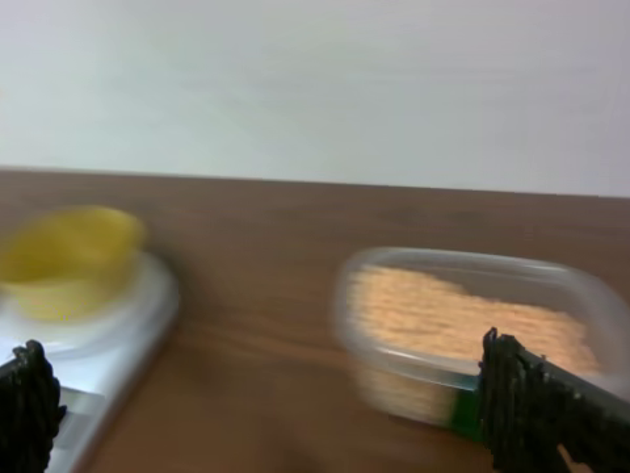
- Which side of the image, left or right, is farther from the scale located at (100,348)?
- right
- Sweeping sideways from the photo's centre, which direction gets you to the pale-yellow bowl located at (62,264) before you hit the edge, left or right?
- left
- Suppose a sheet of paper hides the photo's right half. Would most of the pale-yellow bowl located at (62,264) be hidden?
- no
